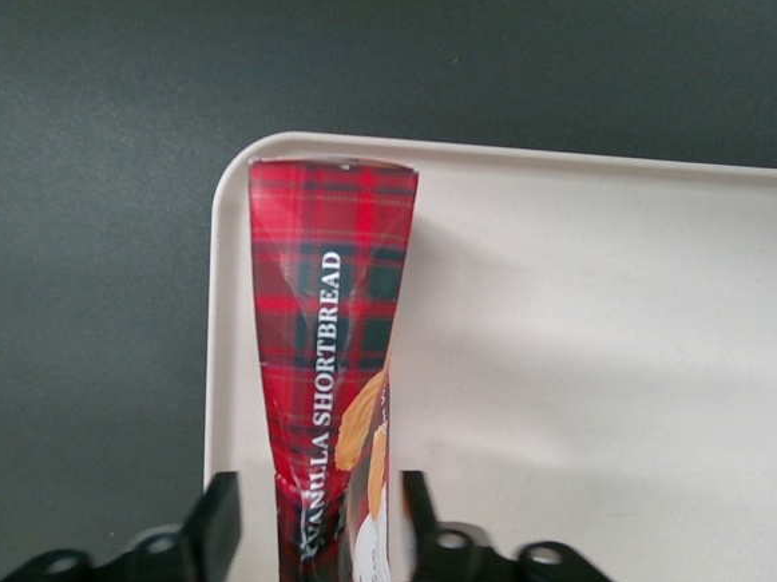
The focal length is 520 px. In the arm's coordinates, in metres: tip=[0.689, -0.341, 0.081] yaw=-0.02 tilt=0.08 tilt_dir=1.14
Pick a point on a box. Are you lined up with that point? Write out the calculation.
Box: at (322, 384)
Where the gripper would land: (314, 491)
Gap right in the image ≈ 0.004 m
Gap up in the image ≈ 0.042 m
Image right, in the arm's axes = (cos(yaw), sin(yaw)) = (cos(-0.02), sin(-0.02)) = (1.000, -0.020)
Image up, in the arm's axes = (-sin(yaw), cos(yaw)) = (0.020, 1.000)
Move = gap right × image right + gap up × image up = 0.004 × (1.000, -0.020) + 0.042 × (0.020, 1.000) = (0.005, 0.042) m
Target = tip + move = (0.689, -0.341) + (0.005, 0.042) = (0.694, -0.299) m
Distance to move = √(0.005² + 0.042²) = 0.042 m
Lined up (within 0.02 m)? 0.042 ≥ 0.02, so no
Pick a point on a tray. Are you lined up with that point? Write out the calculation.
Tray: at (565, 331)
Where the gripper would land: (314, 491)
Gap right in the image ≈ 0.110 m
Gap up in the image ≈ 0.042 m
Image right, in the arm's axes = (cos(yaw), sin(yaw)) = (cos(-0.02), sin(-0.02)) = (1.000, -0.020)
Image up, in the arm's axes = (-sin(yaw), cos(yaw)) = (0.020, 1.000)
Move = gap right × image right + gap up × image up = 0.110 × (1.000, -0.020) + 0.042 × (0.020, 1.000) = (0.111, 0.040) m
Target = tip + move = (0.689, -0.341) + (0.111, 0.040) = (0.800, -0.301) m
Distance to move = √(0.111² + 0.040²) = 0.118 m
Lined up (within 0.02 m)? 0.118 ≥ 0.02, so no
